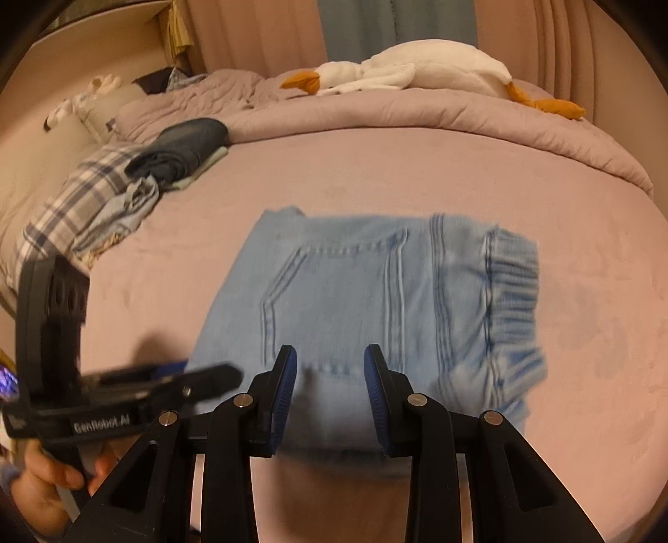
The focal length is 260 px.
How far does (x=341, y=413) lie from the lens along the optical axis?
0.442 ft

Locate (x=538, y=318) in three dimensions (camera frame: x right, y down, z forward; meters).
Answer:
(0.165, 0.026, 0.157)

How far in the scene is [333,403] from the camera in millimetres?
139

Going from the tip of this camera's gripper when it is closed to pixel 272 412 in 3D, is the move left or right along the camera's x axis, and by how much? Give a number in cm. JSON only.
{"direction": "left", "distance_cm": 2.0}

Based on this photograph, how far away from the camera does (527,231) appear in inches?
8.63

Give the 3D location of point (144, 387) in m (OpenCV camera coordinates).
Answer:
(-0.097, 0.052, 0.099)

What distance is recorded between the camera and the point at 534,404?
11.9 cm

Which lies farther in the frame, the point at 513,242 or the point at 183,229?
the point at 183,229

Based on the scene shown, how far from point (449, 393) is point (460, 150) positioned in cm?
41.6

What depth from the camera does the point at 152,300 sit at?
246 mm

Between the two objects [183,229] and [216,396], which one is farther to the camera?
[183,229]

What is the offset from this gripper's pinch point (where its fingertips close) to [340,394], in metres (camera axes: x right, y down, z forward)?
(0.003, 0.027, 0.012)

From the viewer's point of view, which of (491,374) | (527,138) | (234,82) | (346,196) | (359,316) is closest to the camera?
(491,374)

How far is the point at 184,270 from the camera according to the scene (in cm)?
27.0

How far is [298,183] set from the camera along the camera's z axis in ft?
1.17

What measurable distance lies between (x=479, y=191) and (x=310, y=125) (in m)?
0.41

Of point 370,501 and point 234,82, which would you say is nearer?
point 370,501

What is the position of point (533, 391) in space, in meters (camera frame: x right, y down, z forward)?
(0.137, 0.072, 0.125)

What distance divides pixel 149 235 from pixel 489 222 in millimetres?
500

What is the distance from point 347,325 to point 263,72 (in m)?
1.54

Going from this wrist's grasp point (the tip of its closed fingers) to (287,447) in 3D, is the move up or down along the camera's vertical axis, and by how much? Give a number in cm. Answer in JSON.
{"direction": "down", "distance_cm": 6.1}

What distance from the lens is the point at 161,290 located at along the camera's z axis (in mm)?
255

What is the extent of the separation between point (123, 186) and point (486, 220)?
855 mm

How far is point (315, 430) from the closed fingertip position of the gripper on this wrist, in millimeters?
48

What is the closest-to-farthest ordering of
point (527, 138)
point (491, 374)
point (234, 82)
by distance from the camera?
point (491, 374), point (527, 138), point (234, 82)

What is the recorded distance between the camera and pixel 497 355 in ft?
0.35

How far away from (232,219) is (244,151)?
32.0 centimetres
